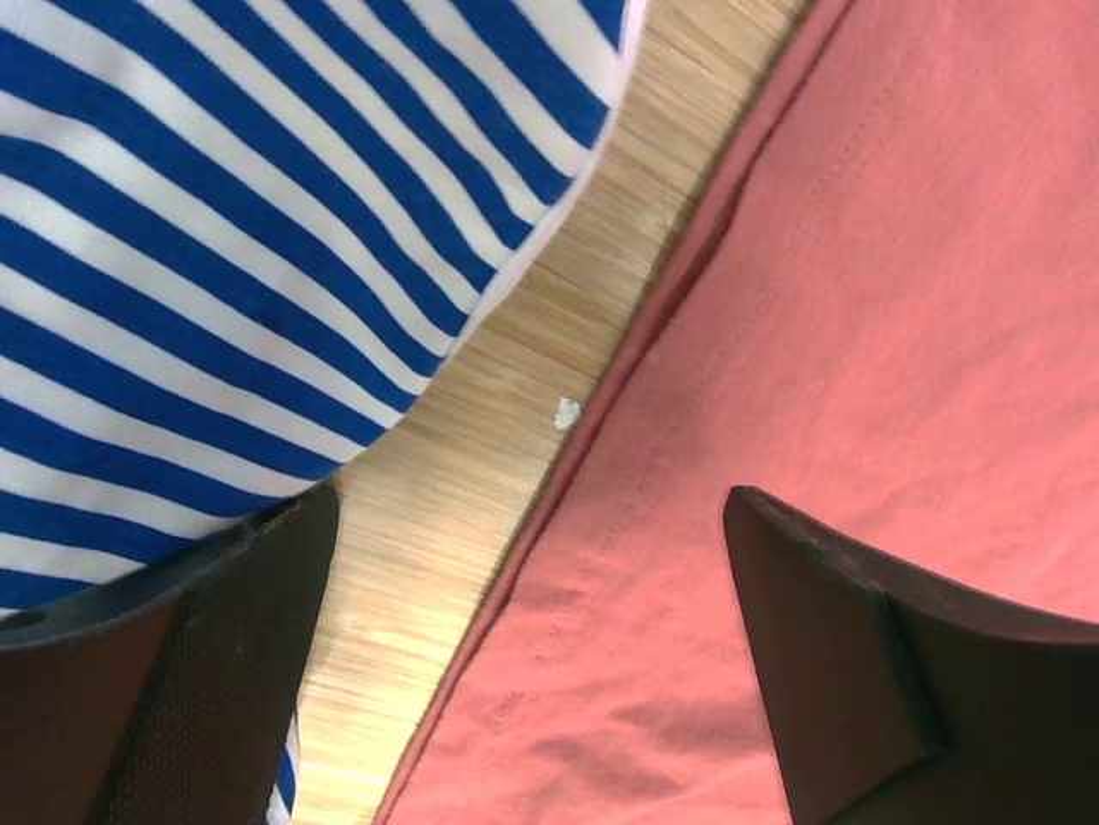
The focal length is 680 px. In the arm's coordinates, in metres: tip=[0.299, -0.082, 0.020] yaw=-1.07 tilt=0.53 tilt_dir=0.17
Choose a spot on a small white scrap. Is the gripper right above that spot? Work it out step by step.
Small white scrap: at (567, 420)
Where the gripper would land: (527, 476)
Offset right in the image ≈ 0.009 m
Offset up in the image ≈ 0.014 m
Image right, in the arm's axes = (cos(yaw), sin(yaw)) = (cos(-1.07), sin(-1.07)) = (0.480, -0.877)
Image up, in the arm's axes = (-sin(yaw), cos(yaw)) = (0.877, 0.480)
Move = offset right × image right + offset up × image up = 0.009 × (0.480, -0.877) + 0.014 × (0.877, 0.480) = (0.017, -0.001) m
Target = tip + move = (0.299, -0.082) + (0.017, -0.001) = (0.316, -0.083) m
Distance to move = √(0.017² + (-0.001)²) = 0.017 m
Lined up (within 0.02 m)? 0.017 < 0.02, so yes
